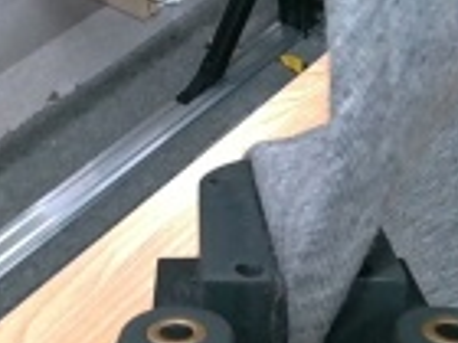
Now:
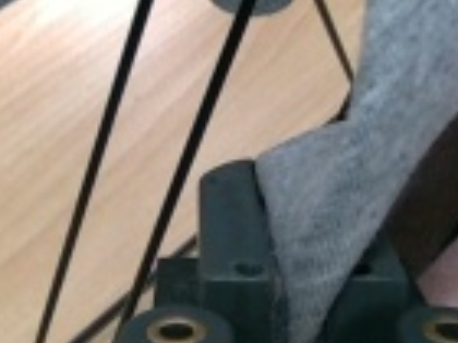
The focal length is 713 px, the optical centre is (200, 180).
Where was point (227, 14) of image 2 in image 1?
hidden
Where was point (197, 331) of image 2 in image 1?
on the gripper
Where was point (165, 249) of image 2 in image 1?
out of view
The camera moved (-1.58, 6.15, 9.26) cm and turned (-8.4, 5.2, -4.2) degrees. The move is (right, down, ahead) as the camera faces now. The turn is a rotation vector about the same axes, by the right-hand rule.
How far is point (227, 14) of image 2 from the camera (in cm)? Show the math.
Match in image 1: hidden, so can't triangulate
Depth: about 37.0 cm
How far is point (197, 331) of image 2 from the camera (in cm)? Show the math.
Match in image 1: it moves with the camera, so can't triangulate
Depth: about 7.3 cm
